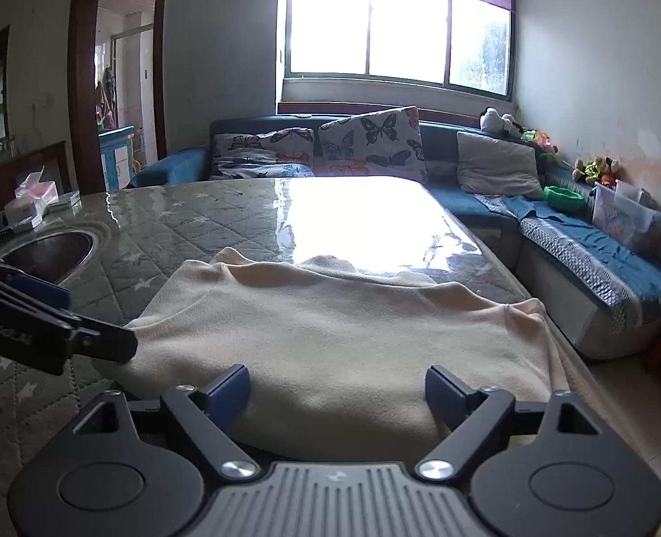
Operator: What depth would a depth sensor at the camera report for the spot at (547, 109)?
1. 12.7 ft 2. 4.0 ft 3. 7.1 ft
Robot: 3. 7.1 ft
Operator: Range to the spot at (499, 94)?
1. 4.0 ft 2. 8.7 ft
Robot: 2. 8.7 ft
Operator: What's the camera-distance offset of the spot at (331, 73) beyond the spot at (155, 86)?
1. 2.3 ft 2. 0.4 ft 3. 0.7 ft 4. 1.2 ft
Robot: 1. 2.3 ft
